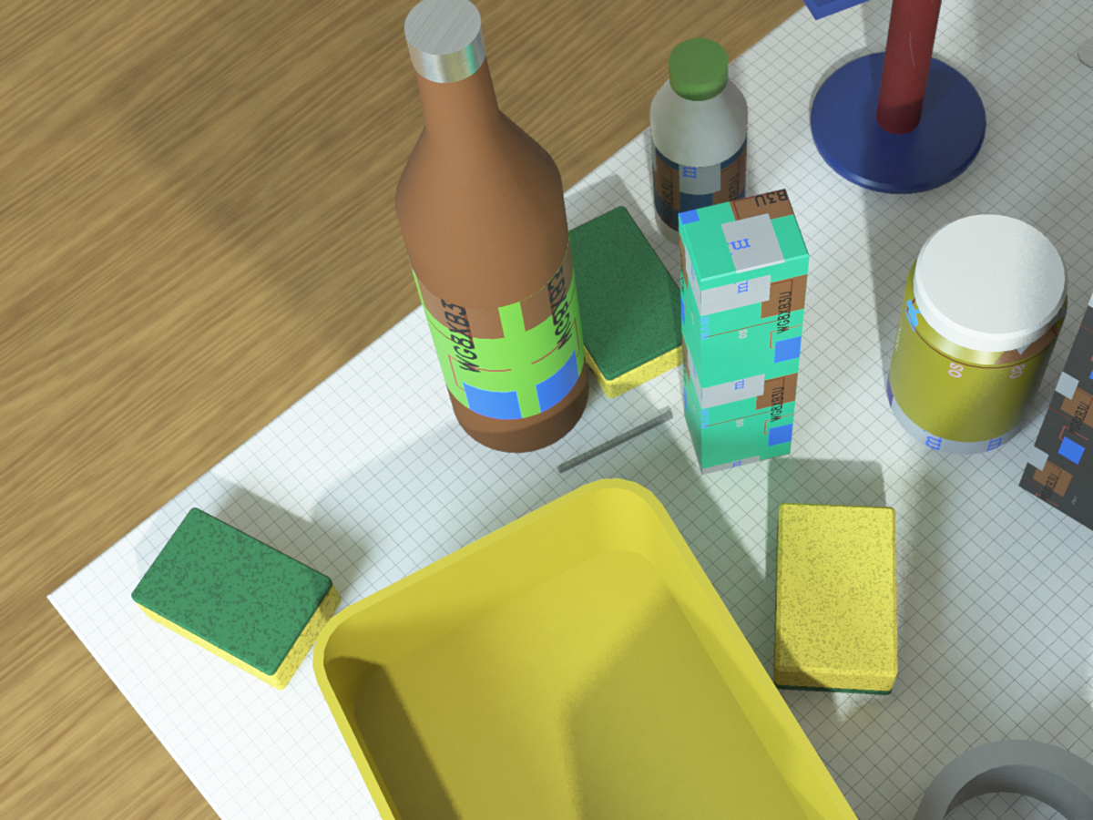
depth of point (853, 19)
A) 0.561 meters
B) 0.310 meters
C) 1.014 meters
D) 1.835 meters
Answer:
C
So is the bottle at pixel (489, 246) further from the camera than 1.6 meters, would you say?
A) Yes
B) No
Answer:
B
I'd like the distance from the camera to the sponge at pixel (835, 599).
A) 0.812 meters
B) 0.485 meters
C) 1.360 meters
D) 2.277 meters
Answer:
A
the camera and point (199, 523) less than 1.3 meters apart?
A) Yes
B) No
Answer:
A
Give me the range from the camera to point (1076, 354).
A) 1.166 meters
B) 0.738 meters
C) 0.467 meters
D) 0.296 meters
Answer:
B
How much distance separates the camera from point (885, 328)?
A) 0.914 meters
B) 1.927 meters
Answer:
A
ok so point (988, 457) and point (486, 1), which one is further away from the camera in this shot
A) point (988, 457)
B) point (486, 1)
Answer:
B
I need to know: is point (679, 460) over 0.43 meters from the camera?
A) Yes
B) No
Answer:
A
